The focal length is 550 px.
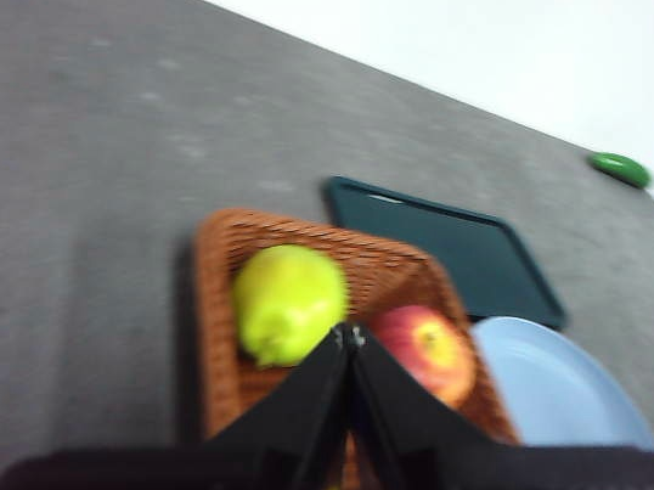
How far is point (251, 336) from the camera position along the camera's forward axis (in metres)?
0.306

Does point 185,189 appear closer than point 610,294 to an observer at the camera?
Yes

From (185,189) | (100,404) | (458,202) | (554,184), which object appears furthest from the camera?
(554,184)

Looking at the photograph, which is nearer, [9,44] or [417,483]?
[417,483]

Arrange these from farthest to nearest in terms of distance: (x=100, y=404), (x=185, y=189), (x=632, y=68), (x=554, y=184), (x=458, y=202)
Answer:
(x=632, y=68), (x=554, y=184), (x=458, y=202), (x=185, y=189), (x=100, y=404)

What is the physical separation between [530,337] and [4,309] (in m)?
0.417

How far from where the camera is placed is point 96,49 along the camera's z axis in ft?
1.730

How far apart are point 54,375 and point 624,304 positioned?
637mm

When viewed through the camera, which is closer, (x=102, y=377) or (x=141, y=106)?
(x=102, y=377)

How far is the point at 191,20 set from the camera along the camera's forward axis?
0.660 m

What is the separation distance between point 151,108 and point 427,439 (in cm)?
48.0

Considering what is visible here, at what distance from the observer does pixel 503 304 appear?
545mm

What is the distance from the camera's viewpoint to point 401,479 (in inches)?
2.88

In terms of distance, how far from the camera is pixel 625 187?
102.4 centimetres

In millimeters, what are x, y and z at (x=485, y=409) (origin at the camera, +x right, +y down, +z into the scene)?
(101, 104, 352)

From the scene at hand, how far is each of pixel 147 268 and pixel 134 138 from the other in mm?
142

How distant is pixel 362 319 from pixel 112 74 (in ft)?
1.048

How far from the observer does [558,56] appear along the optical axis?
0.880 m

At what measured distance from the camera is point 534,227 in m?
0.707

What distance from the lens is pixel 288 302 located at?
1.000 ft

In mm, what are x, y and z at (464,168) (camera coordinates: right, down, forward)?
(187, -104, 738)

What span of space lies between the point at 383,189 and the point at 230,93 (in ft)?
0.630

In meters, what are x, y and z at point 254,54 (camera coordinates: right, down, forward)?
(-0.089, -0.235, 0.678)
